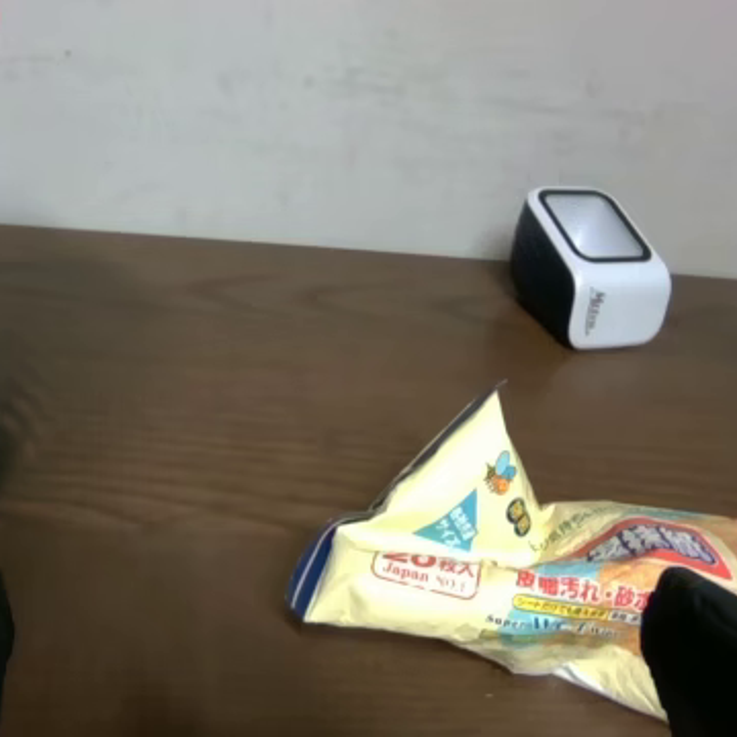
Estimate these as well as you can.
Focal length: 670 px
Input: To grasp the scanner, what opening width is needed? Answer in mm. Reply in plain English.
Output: The real-world width of the scanner is close to 120mm.
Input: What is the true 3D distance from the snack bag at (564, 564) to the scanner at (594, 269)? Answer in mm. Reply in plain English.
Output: The actual distance between the snack bag and the scanner is close to 289mm.
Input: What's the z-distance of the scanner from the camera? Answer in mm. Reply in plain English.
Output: From where the picture was taken, the scanner is about 475mm away.
